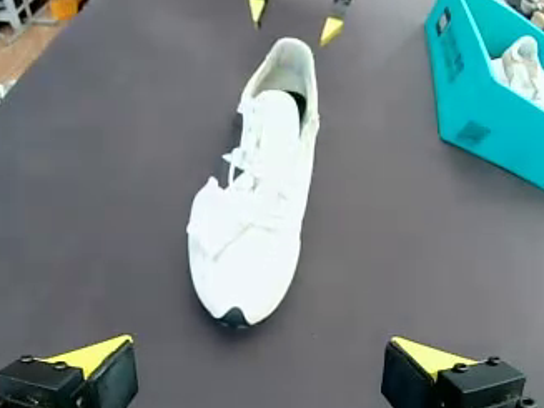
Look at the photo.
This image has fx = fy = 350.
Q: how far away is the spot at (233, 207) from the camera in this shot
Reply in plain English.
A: The camera is separated from the spot at (233, 207) by 28.8 centimetres.
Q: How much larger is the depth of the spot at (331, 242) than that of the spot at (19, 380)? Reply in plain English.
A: Relative to the spot at (19, 380), the spot at (331, 242) is further back by 31.7 centimetres.
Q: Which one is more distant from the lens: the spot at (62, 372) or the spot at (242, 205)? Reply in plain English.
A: Of the spot at (62, 372) and the spot at (242, 205), the more distant from the viewpoint is the spot at (242, 205).
